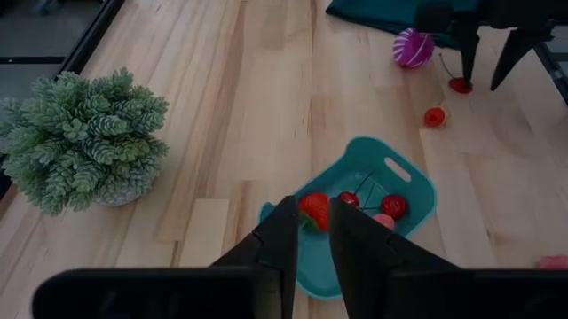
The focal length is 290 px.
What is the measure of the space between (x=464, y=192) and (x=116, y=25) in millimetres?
636

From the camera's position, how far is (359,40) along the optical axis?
1.556ft

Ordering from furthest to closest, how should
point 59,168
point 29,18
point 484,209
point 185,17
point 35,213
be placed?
1. point 29,18
2. point 185,17
3. point 35,213
4. point 484,209
5. point 59,168

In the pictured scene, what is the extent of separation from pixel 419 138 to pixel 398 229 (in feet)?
0.430

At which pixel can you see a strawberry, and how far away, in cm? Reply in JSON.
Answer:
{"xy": [312, 210], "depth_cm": 29.4}

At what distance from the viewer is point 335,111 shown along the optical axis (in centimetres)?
39.5

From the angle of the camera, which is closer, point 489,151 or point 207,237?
point 207,237

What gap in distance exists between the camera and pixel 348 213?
0.291ft

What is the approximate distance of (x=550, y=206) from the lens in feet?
1.006

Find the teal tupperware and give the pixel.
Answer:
[408, 173]

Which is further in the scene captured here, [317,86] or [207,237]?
[317,86]

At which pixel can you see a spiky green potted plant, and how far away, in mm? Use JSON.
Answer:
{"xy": [84, 137], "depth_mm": 245}

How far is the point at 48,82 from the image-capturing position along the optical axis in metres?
0.252

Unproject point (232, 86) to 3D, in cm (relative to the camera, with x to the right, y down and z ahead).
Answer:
(-8.1, -11.5, 43.3)

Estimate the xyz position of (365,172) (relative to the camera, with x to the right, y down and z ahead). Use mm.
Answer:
(92, 11, 335)

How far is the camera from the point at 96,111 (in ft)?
0.821

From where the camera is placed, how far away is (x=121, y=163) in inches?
10.42

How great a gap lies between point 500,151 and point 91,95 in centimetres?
45.0

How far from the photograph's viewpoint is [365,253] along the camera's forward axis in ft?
0.227

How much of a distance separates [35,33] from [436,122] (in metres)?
3.169
